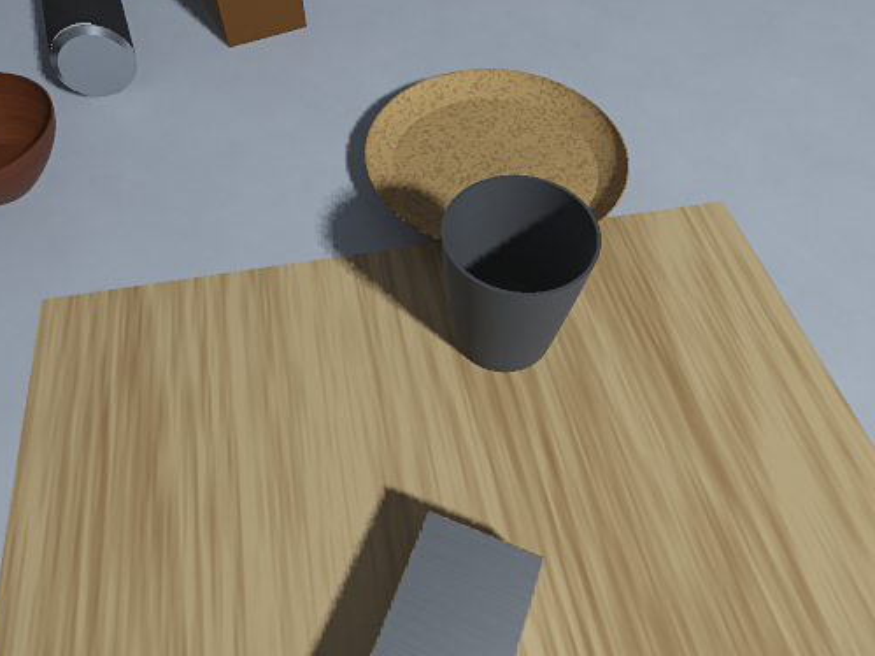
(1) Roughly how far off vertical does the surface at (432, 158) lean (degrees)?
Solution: 90
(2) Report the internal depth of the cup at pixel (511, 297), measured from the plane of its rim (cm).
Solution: 7.1
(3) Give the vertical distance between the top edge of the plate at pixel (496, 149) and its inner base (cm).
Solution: 1.3
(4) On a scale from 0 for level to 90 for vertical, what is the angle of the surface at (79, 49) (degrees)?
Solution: 90
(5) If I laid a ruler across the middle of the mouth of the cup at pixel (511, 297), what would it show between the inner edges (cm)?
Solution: 6.8
